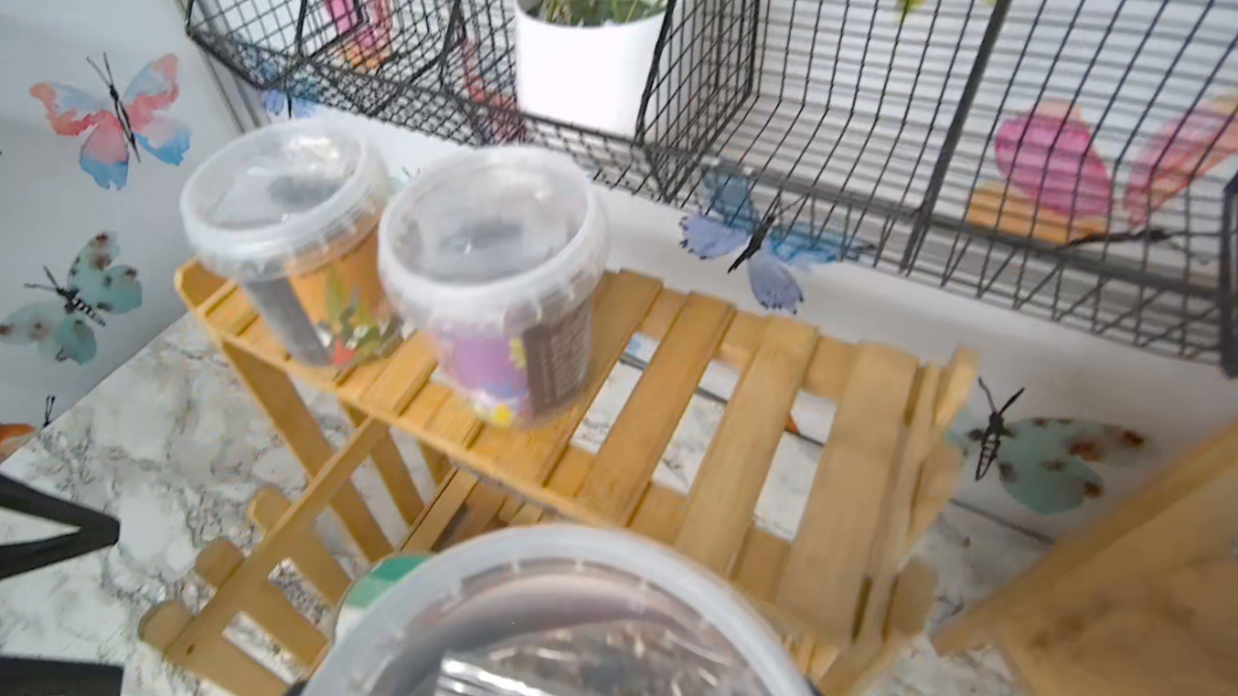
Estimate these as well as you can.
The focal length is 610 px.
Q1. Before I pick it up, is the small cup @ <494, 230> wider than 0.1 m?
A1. no

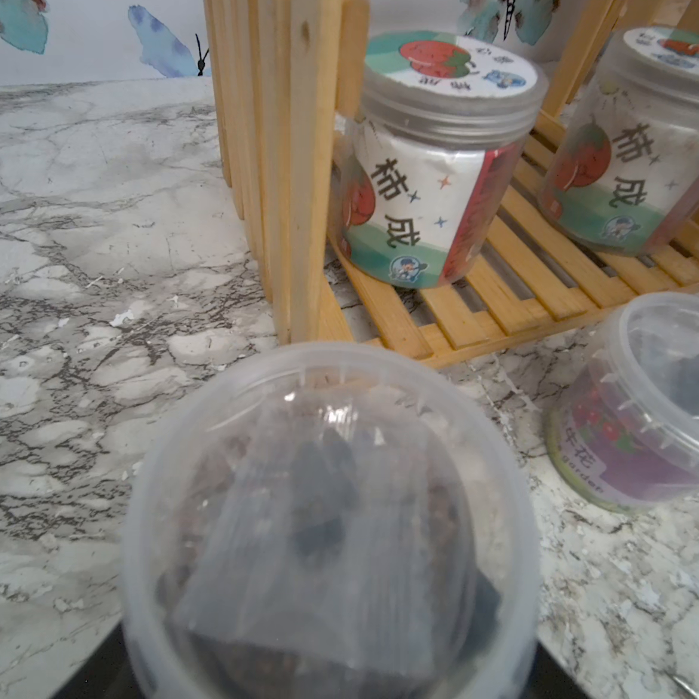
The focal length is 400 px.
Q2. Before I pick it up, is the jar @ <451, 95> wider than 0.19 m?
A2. no

